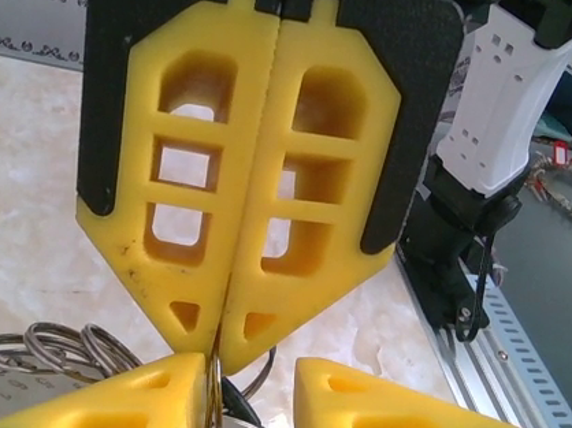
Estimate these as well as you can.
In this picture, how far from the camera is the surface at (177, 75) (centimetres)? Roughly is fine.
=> 8 centimetres
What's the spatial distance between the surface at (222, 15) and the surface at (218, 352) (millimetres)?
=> 56 millimetres
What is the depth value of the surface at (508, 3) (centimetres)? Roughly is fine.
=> 34 centimetres
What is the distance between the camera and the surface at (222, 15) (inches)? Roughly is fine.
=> 3 inches
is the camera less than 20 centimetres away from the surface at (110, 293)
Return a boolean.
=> False
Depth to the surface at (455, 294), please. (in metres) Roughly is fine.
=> 0.56 metres
